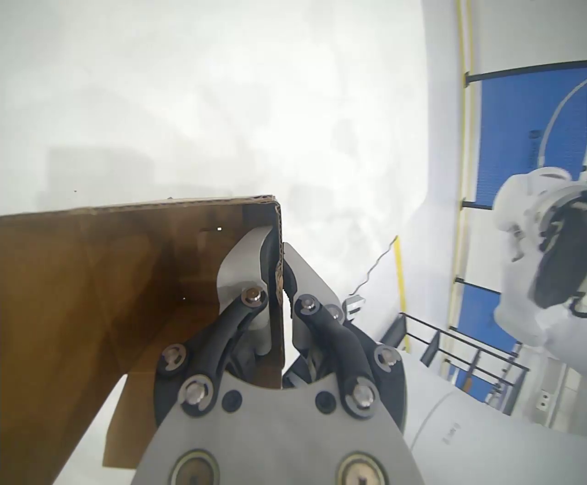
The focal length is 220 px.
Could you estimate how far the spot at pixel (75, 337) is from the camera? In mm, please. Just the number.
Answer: 121
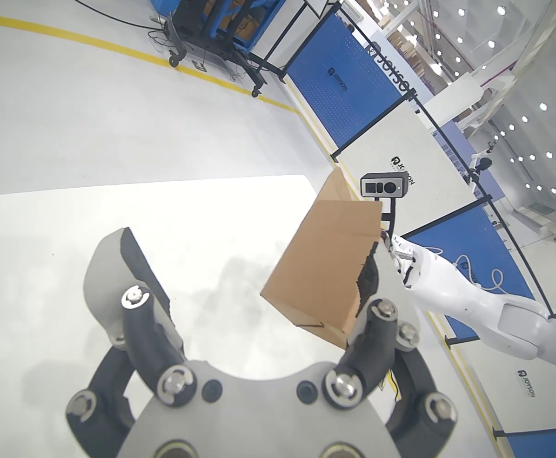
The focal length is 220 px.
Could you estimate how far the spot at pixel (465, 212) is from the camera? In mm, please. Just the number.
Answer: 2544
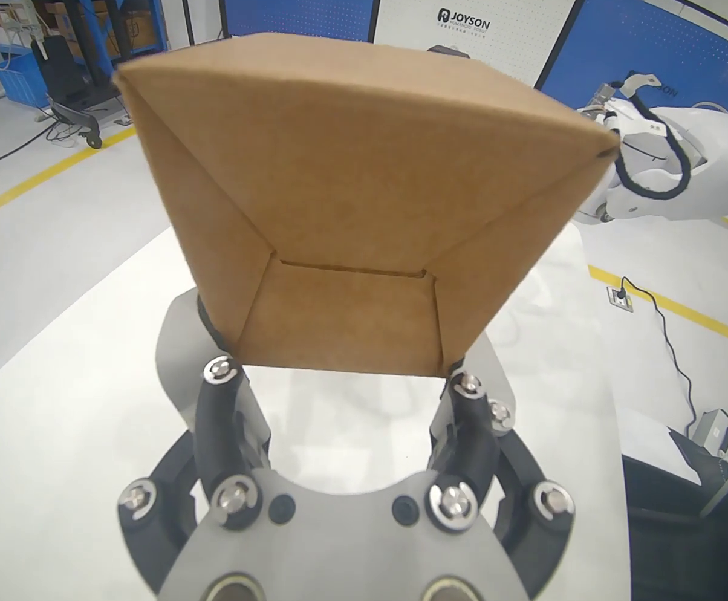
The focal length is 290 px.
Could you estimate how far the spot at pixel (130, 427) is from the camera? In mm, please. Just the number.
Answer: 219
